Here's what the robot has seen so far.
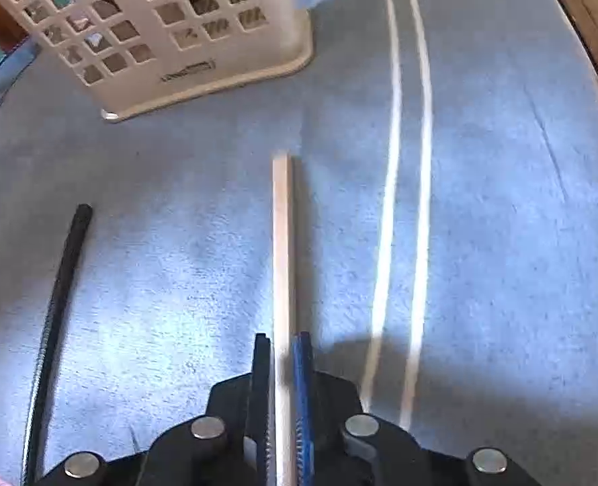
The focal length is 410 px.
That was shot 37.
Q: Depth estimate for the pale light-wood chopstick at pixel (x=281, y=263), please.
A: approx. 15.0cm
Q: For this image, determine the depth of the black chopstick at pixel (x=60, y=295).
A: approx. 17.4cm
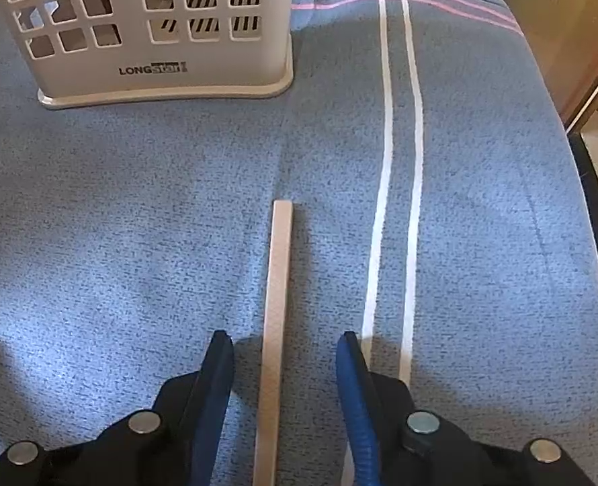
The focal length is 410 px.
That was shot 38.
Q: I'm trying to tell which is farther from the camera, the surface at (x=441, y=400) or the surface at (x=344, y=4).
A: the surface at (x=344, y=4)
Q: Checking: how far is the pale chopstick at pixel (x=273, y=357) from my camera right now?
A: approx. 12.2cm
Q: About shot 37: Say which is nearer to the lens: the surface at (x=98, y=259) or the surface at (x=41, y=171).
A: the surface at (x=98, y=259)
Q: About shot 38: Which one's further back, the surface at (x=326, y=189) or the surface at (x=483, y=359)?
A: the surface at (x=326, y=189)
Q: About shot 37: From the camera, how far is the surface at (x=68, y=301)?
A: approx. 17.5cm
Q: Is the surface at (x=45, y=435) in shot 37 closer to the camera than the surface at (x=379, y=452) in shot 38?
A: no
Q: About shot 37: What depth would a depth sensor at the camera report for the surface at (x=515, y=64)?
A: approx. 15.5cm
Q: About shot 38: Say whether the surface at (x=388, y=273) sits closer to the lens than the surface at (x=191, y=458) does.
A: no
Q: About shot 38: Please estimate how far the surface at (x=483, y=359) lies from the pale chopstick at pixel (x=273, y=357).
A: approx. 6.8cm
